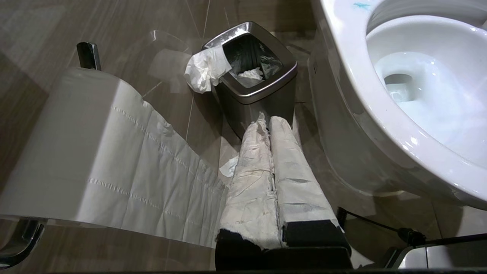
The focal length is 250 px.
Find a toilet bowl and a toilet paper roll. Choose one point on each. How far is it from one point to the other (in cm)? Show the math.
Toilet bowl: pixel (398, 60), depth ≈ 55.2 cm
Toilet paper roll: pixel (110, 172), depth ≈ 16.0 cm
Difference in the image plane ≈ 48.1 cm
Depth difference = 55.2 − 16.0 = 39.2 cm
Total distance = √(difference in the image plane² + depth difference²) = √(48.1² + 39.2²) = 62.1 cm
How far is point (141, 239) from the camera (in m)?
0.362
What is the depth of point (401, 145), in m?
0.327
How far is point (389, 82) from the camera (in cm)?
58.7
